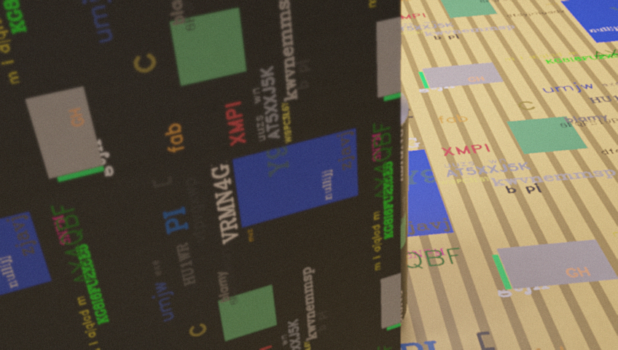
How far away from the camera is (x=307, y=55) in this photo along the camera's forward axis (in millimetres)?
221

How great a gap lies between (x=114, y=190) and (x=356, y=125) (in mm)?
73

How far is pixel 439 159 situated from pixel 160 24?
34.0 centimetres

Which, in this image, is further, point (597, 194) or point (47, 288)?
point (597, 194)

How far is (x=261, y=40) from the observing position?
213 millimetres

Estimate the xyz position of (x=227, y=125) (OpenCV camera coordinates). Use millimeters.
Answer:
(-23, -14, 223)

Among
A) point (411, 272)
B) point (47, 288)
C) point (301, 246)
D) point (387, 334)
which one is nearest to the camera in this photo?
point (47, 288)

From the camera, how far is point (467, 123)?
0.551m

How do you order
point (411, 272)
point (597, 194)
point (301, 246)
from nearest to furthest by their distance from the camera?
point (301, 246) < point (411, 272) < point (597, 194)

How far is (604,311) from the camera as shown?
1.298 ft

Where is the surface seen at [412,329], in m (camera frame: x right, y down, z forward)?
(0.051, 0.076, 0.394)

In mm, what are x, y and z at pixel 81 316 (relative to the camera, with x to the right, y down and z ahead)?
(-68, 42, 239)

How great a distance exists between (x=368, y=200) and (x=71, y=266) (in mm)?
93

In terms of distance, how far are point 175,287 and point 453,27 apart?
0.493 meters

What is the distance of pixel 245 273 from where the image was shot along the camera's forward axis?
9.97 inches

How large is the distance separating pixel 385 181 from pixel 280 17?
69mm

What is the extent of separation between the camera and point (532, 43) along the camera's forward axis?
0.647m

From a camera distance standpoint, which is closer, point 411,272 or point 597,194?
point 411,272

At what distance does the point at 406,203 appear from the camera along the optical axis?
358 millimetres

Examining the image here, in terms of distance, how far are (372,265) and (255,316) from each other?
0.043 meters

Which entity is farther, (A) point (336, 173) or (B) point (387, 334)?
(B) point (387, 334)

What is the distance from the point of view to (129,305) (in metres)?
0.243

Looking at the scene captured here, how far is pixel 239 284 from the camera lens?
0.836 feet
